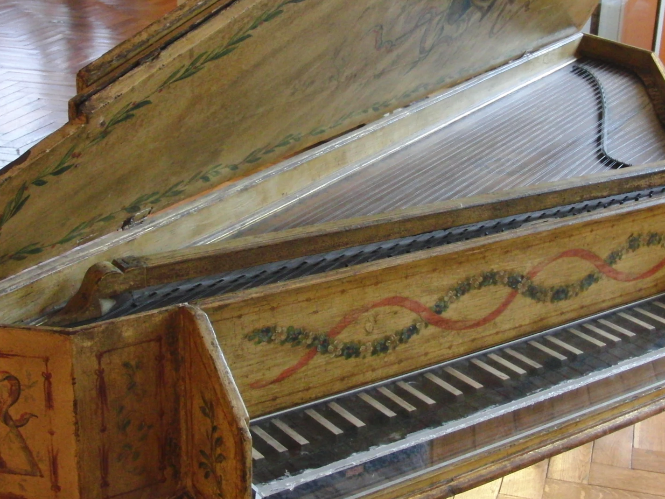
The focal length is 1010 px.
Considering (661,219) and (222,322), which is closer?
(222,322)

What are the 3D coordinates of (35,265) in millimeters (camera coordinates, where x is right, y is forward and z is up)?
(-386, 1327, -20)

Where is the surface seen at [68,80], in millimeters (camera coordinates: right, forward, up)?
(-1368, 5251, 880)

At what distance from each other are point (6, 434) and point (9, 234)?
0.83 ft

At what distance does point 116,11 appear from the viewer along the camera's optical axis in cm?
692

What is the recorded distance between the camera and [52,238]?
4.36 ft

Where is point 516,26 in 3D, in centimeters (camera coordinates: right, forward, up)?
(39, 214, 48)

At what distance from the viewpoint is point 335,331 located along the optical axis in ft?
4.15

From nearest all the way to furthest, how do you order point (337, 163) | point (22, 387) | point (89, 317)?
point (22, 387)
point (89, 317)
point (337, 163)

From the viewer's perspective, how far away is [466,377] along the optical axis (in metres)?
1.39

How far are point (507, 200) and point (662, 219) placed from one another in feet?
0.86

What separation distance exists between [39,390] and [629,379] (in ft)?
2.73

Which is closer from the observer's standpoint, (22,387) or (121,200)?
(22,387)

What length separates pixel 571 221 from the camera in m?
1.47

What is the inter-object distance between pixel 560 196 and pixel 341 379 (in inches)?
21.8

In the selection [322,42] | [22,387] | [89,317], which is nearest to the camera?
[22,387]

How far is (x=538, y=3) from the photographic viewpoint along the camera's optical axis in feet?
6.94

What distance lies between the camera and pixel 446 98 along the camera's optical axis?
208 cm

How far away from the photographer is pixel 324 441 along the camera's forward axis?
122cm

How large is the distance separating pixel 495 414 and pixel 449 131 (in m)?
0.88

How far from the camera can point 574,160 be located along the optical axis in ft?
6.51

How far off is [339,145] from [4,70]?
3993 millimetres

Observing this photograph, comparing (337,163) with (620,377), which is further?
(337,163)
